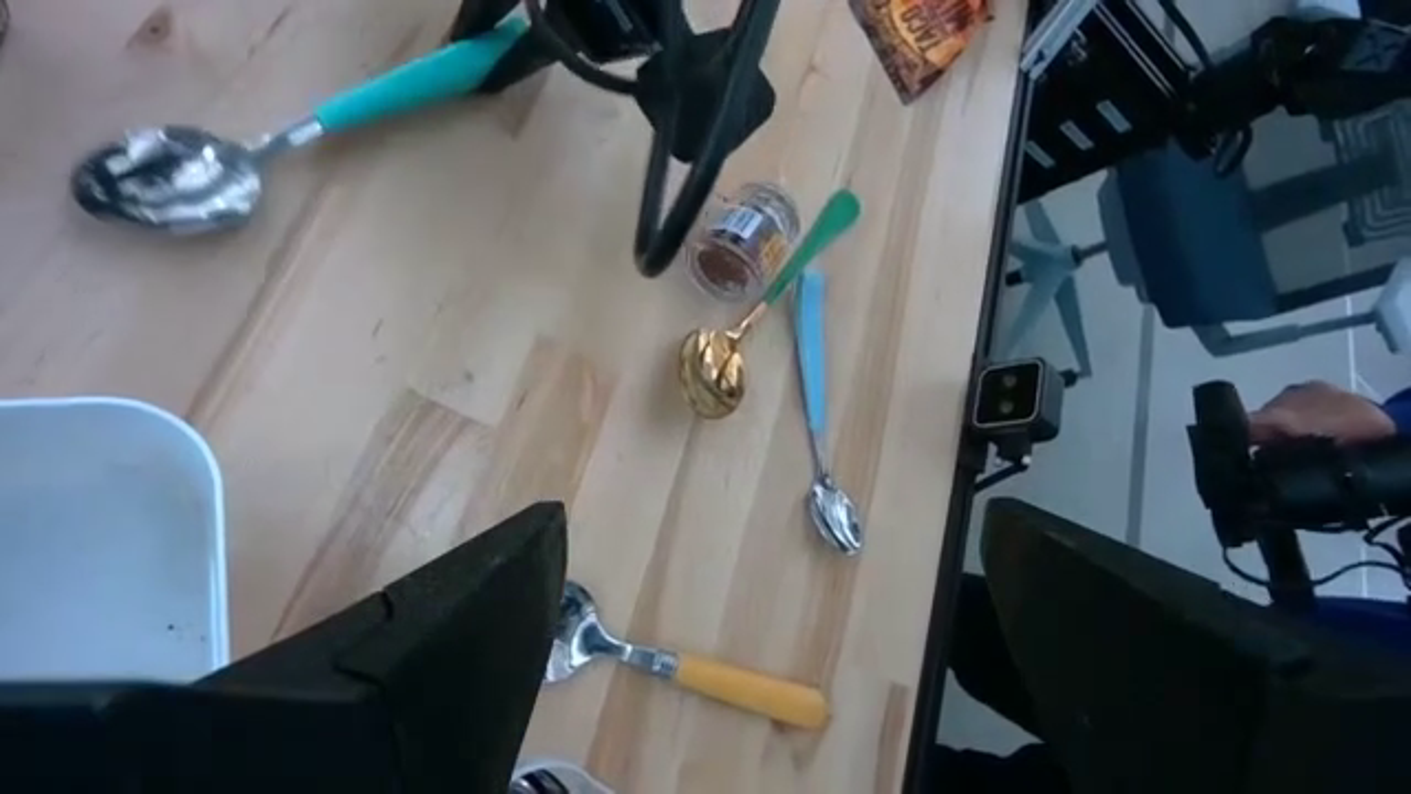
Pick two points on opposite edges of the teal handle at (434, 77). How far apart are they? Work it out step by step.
True size ≈ 8.5 cm
Opposite edges: (323, 125), (508, 47)
Size in pixels = √((508 - 323)² + (125 - 47)²) = 201 px
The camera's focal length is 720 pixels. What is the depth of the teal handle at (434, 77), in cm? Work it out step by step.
Distance = focal length · true size / size in pixels = 720 · 8.5 / 201 = 30.4 cm
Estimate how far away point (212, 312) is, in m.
0.253
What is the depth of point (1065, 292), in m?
1.882
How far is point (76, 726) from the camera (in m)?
0.036
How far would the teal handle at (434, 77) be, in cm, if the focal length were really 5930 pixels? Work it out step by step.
Distance = focal length · true size / size in pixels = 5930 · 8.5 / 201 = 250.8 cm
